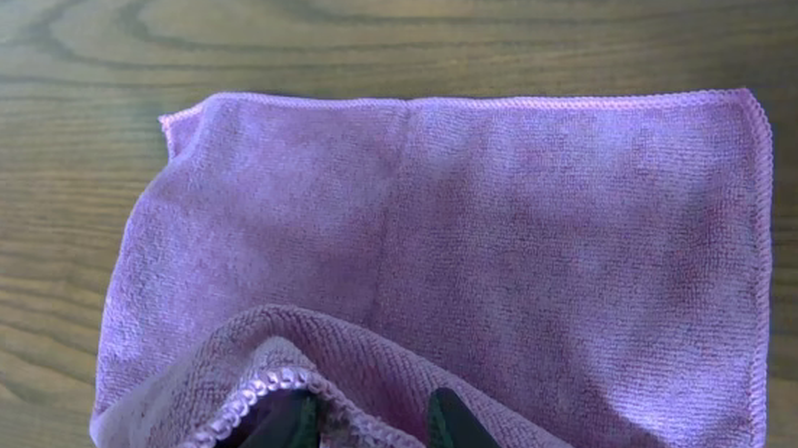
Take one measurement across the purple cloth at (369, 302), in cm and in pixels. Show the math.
Real size ≈ 28.2 cm
Endpoints: (106, 302), (768, 302)
Apparent size = 768 - 106 = 662 px
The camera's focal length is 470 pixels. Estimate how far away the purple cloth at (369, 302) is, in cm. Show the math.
Distance from the camera = focal length * real size / apparent size = 470 * 28.2 / 662 = 20.0 cm
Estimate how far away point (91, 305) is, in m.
0.266
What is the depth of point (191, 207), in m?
0.241
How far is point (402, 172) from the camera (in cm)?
22.0
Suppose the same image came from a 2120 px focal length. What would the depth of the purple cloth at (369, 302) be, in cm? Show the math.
Distance from the camera = focal length * real size / apparent size = 2120 * 28.2 / 662 = 90.3 cm
